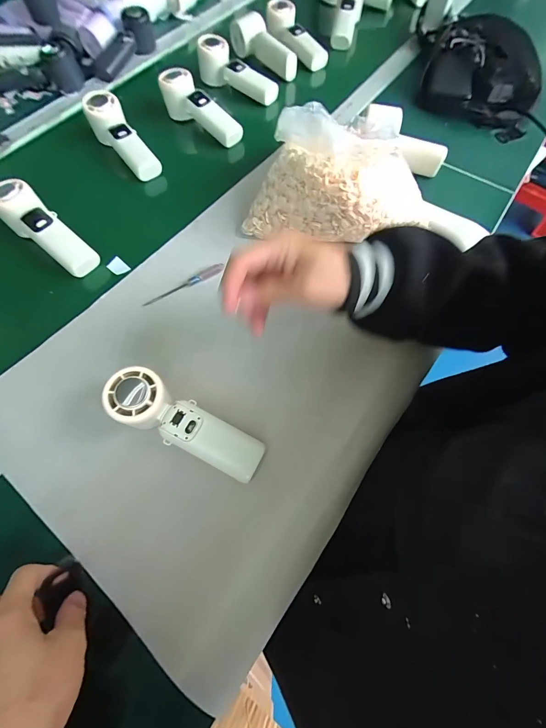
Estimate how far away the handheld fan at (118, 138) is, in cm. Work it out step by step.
Endpoints: (89, 92), (149, 181)
Physical size ≈ 17.9 cm
Size in the image = sqrt((149 - 89)^2 + (181 - 92)^2) = 107 px
Focal length ≈ 310 px
Distance from the camera = focal length * physical size / size in the image = 310 * 17.9 / 107 = 51.9 cm
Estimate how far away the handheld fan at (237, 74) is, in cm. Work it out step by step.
Endpoints: (197, 40), (271, 104)
Physical size ≈ 18.7 cm
Size in the image = sqrt((271 - 197)^2 + (104 - 40)^2) = 98 px
Distance from the camera = focal length * physical size / size in the image = 310 * 18.7 / 98 = 59.2 cm
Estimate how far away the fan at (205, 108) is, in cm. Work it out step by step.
Endpoints: (160, 74), (231, 147)
Physical size ≈ 17.7 cm
Size in the image = sqrt((231 - 160)^2 + (147 - 74)^2) = 102 px
Distance from the camera = focal length * physical size / size in the image = 310 * 17.7 / 102 = 53.8 cm
